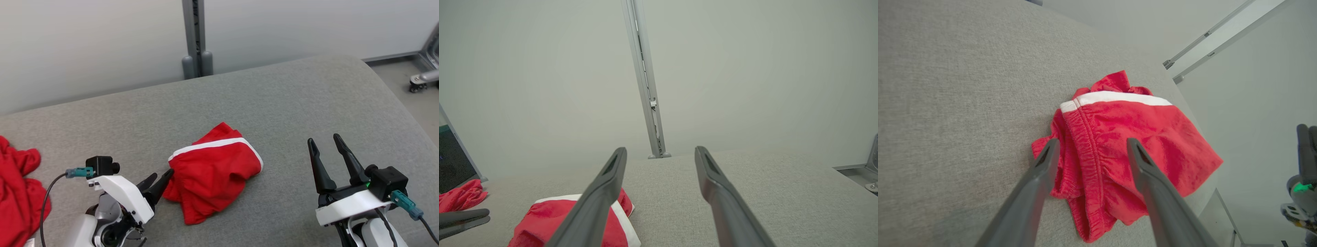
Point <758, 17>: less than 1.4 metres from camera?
yes

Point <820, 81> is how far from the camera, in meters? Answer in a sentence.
The depth is 0.633 metres.

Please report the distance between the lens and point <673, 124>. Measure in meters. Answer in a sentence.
It's 0.747 metres away.

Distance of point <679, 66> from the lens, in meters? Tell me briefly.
Depth: 0.665 metres.

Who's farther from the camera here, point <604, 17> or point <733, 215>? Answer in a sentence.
Point <604, 17> is the farther one.

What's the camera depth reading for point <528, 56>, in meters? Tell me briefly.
Maybe 0.662 metres.

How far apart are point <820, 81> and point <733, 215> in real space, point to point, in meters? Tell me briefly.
Estimated: 0.865 metres.

